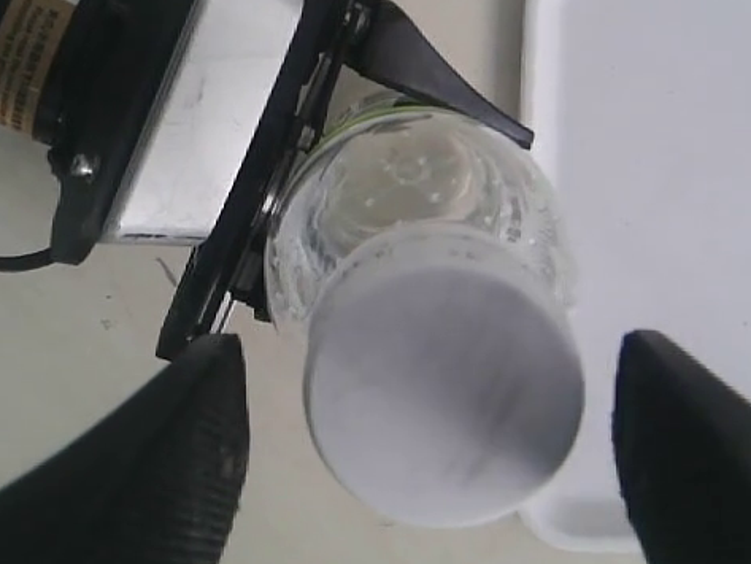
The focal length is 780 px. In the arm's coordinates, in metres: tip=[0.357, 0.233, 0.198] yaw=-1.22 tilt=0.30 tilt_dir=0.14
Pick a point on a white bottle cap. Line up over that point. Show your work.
White bottle cap: at (443, 407)
Going straight down, the gripper lands at: (434, 392)
Gap right in the picture ≈ 0.000 m
Gap up in the picture ≈ 0.002 m
Picture right, in the arm's axes = (cos(yaw), sin(yaw)) = (cos(-1.22), sin(-1.22)) = (0.344, -0.939)
Picture up, in the arm's axes = (-sin(yaw), cos(yaw)) = (0.939, 0.344)
Move = gap right × picture right + gap up × picture up = 0.000 × (0.344, -0.939) + 0.002 × (0.939, 0.344) = (0.002, 0.001) m
New position = tip + move = (0.357, 0.233) + (0.002, 0.001) = (0.359, 0.234) m
Distance to move = √(0.002² + 0.001²) = 0.002 m
Lined up to begin with (within 0.02 m)? 0.002 < 0.02, so yes
